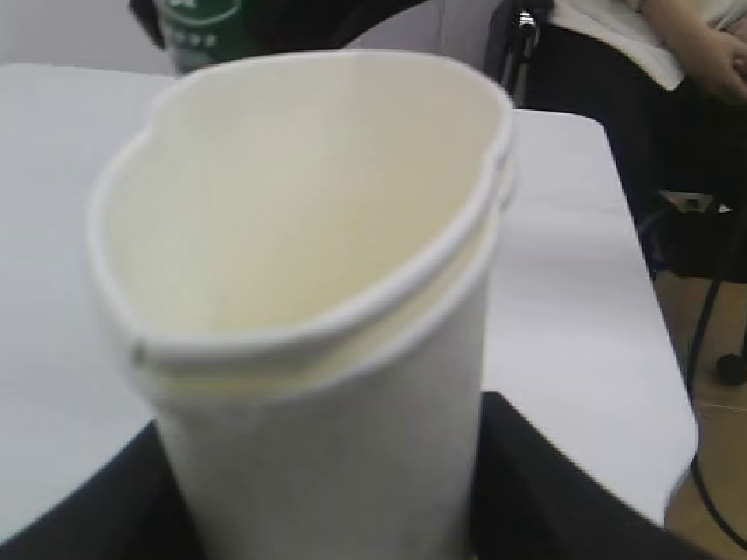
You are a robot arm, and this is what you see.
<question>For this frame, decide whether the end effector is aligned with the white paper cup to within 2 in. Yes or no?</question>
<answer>yes</answer>
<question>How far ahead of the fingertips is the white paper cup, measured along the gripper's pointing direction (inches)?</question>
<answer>0.5 in</answer>
